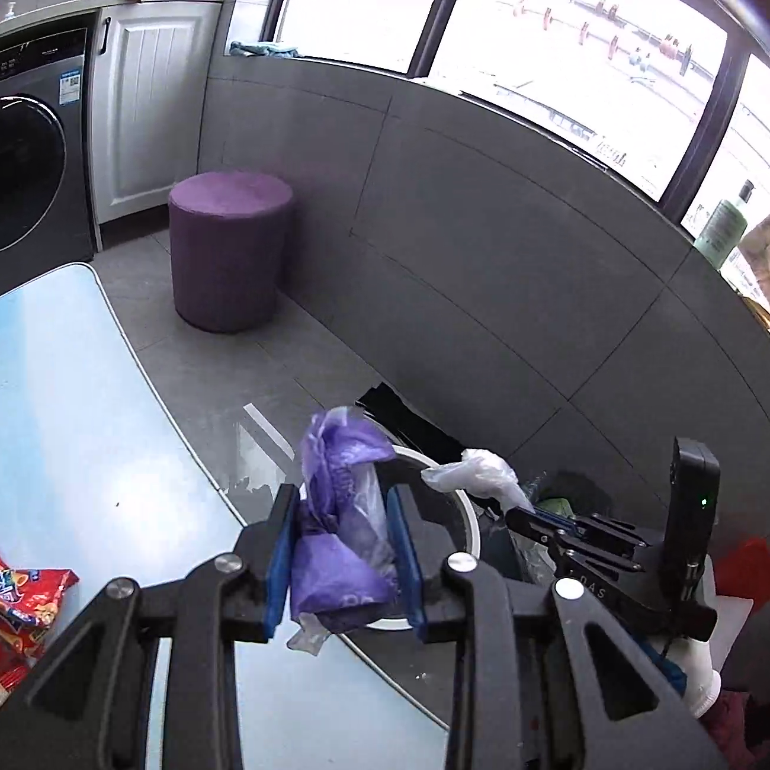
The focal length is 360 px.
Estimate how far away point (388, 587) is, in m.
0.091
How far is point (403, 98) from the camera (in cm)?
51.7
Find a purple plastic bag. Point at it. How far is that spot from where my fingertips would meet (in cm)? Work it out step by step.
Where the fingertips would meet: at (343, 494), depth ≈ 13.1 cm
Purple plastic bag: at (343, 581), depth ≈ 8.6 cm
Ahead = object depth - fingertip depth = 8.6 - 13.1 = -4.5 cm
Right of the fingertips ≈ 0.0 cm
Down from the fingertips ≈ 1.2 cm
Distance = √(ahead² + right² + down²) = √((-4.5)² + 0.0² + 1.2²) = 4.7 cm
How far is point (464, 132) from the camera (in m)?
0.488
